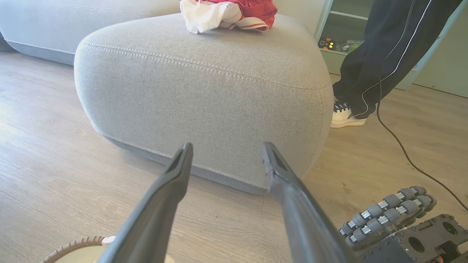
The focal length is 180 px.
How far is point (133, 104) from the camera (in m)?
0.358
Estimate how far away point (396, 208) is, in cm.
30.0
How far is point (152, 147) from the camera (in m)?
0.418
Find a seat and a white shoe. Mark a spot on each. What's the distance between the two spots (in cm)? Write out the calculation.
Seat: pixel (205, 91), depth ≈ 30.5 cm
White shoe: pixel (345, 117), depth ≈ 83.9 cm
Gap in the image plane ≈ 58.1 cm
Depth gap = 83.9 − 30.5 = 53.4 cm
Total distance = √(gap in the image plane² + depth gap²) = √(58.1² + 53.4²) = 78.9 cm
